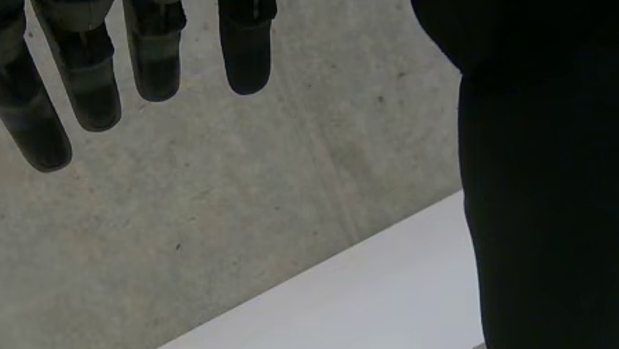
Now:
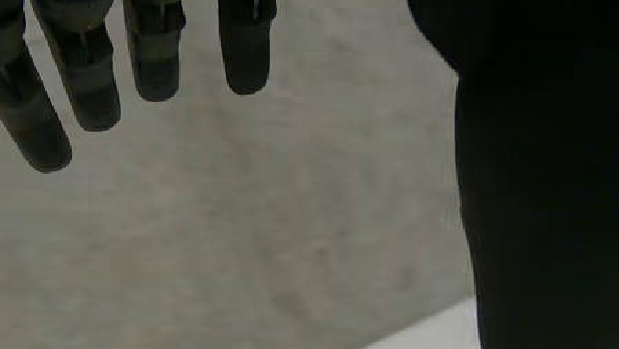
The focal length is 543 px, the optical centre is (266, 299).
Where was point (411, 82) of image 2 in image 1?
out of view
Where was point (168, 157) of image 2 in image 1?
out of view
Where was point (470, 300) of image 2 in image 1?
hidden
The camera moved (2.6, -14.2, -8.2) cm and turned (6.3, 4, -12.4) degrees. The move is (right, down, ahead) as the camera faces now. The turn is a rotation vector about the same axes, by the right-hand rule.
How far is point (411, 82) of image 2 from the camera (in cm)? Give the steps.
Same point in image 1: out of view, so can't triangulate
Depth ≈ 73.7 cm
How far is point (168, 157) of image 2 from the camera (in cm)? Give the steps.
Same point in image 1: out of view, so can't triangulate
Depth ≈ 65.8 cm
